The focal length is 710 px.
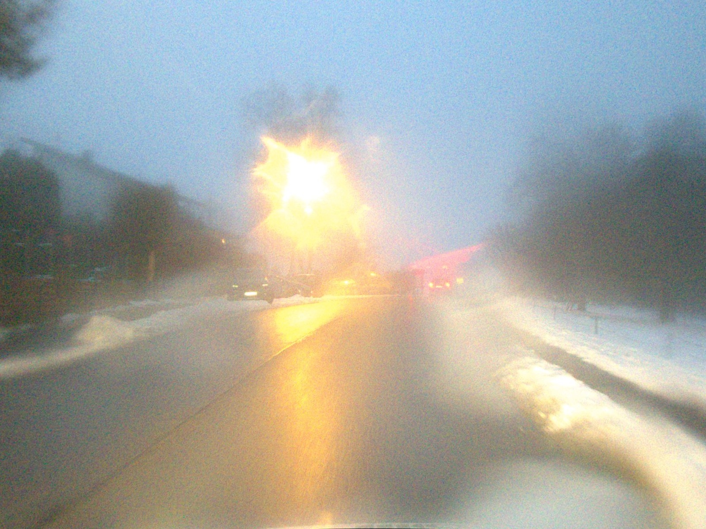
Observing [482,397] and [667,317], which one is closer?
[482,397]

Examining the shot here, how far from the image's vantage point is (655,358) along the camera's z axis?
34.0 feet

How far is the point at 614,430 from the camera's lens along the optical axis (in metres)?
5.99

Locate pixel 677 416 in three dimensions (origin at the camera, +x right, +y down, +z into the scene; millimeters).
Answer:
(3096, 1385, 6719)

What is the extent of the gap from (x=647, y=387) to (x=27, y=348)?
1031 cm

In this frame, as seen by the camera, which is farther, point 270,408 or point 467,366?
point 467,366

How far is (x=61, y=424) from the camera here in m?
6.81

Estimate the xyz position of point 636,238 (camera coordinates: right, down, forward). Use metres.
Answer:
(12.51, -1.08, 31.01)

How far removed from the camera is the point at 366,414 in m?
7.50

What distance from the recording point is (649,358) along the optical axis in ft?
34.0

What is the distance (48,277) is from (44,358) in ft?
23.6

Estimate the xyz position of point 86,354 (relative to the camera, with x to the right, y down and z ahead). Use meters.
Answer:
(-4.47, 1.44, 12.12)

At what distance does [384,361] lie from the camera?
11.6m

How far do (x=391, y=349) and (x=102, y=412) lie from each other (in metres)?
6.61

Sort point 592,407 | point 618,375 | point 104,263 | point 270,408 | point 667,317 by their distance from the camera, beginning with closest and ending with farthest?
point 592,407 < point 270,408 < point 618,375 < point 104,263 < point 667,317

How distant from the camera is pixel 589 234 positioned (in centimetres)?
3133

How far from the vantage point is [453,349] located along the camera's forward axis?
13.5m

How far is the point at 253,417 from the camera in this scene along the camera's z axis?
723cm

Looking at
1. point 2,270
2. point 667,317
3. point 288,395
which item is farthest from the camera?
point 667,317

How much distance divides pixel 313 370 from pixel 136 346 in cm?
485

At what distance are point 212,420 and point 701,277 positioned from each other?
88.4ft

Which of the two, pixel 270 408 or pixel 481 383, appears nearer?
pixel 270 408

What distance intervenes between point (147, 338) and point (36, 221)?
12173 mm
